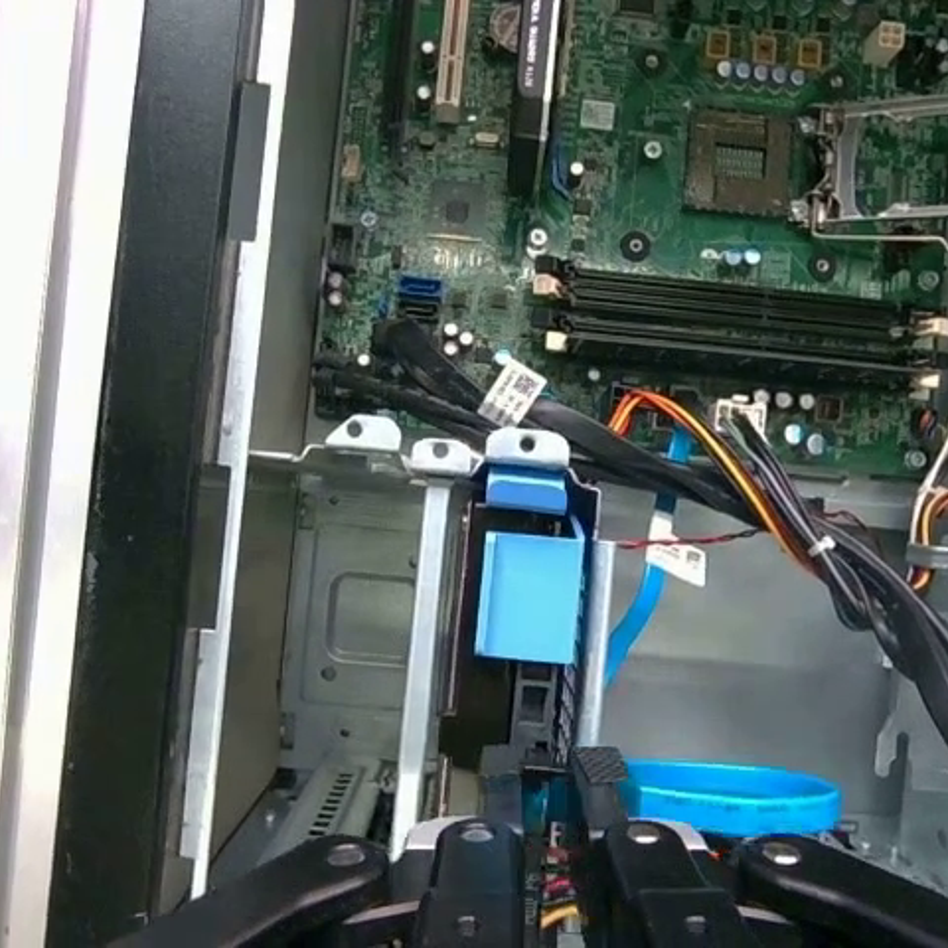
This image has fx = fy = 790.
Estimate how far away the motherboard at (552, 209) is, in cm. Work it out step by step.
True size ~ 23.0 cm
Edges: (333, 191), (938, 242)
Size in the image = sqrt((938 - 333)**2 + (242 - 191)**2) = 607 px
Depth = focal length * true size / size in the image = 790 * 23.0 / 607 = 29.9 cm
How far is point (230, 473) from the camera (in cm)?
15.2
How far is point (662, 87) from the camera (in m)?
0.308
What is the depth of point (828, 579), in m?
0.252
